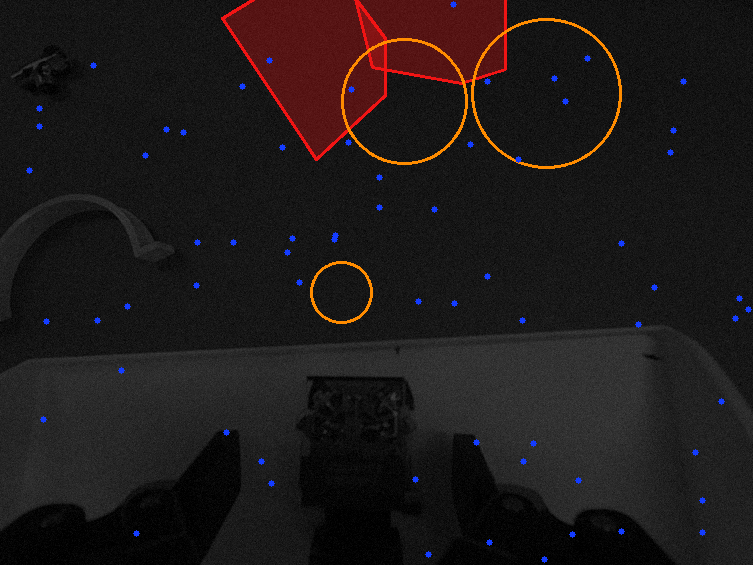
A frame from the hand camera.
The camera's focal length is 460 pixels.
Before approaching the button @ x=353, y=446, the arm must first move 0.00 m right and 0.01 m up.
